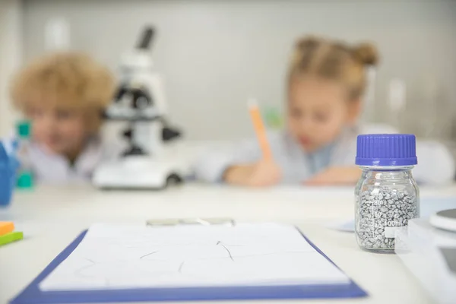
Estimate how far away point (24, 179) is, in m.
1.349
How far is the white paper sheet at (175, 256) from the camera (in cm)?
51.7
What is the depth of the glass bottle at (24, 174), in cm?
138.0
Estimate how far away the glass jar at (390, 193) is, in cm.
55.4
